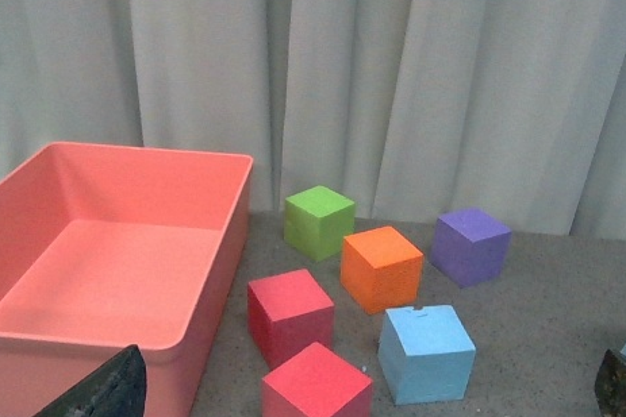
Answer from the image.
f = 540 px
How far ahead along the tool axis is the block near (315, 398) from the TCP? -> Approximately 208 millimetres.
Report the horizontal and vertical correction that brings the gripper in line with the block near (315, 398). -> Shift it 11 millimetres to the left and 207 millimetres down.
